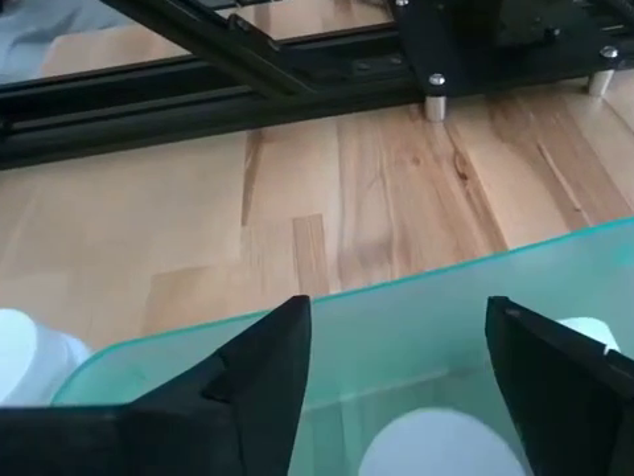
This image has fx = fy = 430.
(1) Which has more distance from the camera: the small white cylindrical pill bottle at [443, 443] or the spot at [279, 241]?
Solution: spot at [279, 241]
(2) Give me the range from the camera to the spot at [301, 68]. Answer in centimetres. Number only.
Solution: 26.4
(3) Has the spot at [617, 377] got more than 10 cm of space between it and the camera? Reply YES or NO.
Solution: NO
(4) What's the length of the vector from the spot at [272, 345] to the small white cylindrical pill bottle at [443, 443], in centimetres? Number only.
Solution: 4.3
